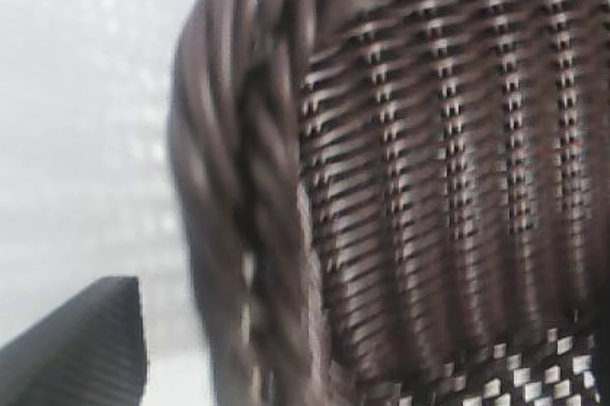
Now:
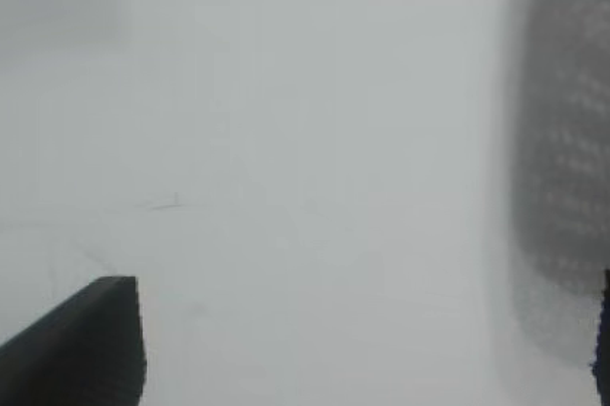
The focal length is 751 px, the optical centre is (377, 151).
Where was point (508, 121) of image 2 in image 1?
out of view
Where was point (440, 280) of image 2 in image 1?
out of view
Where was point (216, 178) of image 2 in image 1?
out of view
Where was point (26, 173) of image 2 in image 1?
out of view
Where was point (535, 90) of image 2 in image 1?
out of view
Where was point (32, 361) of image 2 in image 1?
on the gripper
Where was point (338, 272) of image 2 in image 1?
out of view
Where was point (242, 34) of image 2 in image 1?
out of view
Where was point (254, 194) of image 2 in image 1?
out of view
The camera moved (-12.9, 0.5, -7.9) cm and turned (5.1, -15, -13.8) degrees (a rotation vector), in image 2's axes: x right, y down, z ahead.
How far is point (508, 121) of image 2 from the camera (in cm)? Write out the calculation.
In image 1: out of view, so can't triangulate
Depth by eye ≈ 29.1 cm
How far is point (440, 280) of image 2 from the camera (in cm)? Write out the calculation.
In image 1: out of view, so can't triangulate
Depth by eye ≈ 30.2 cm
